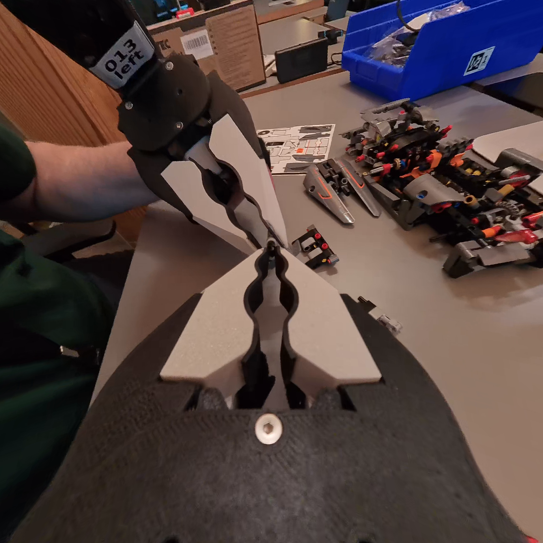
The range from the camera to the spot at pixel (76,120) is 491 mm.
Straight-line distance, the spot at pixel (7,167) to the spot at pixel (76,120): 322 mm.
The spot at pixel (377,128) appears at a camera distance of 276 mm.
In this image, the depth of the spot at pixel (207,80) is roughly 159 mm.
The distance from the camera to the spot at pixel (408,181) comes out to 250 mm.
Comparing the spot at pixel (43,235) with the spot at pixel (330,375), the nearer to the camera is the spot at pixel (330,375).
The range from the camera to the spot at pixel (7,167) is 267 mm.
